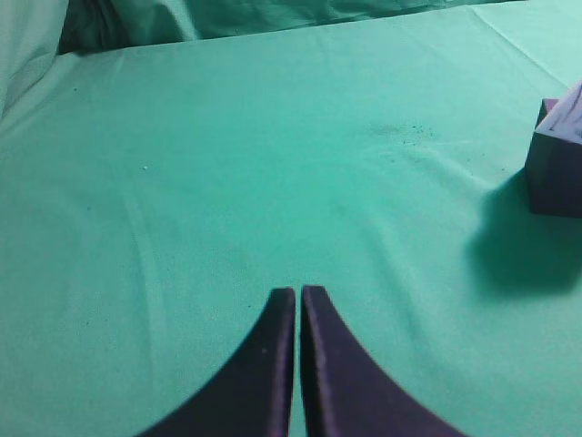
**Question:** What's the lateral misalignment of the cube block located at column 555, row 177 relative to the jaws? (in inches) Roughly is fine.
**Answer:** It's 7 inches right.

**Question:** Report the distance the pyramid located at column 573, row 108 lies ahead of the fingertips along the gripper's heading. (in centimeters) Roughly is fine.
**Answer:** Roughly 21 centimeters.

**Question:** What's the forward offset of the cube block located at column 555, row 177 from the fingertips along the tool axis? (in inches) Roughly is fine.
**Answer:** The cube block located at column 555, row 177 is 7 inches ahead.

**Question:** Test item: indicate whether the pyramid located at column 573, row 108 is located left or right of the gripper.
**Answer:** From what I can see, right.

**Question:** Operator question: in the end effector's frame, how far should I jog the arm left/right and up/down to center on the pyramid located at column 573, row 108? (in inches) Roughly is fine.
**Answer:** It's 7 inches right and 1 inch up.

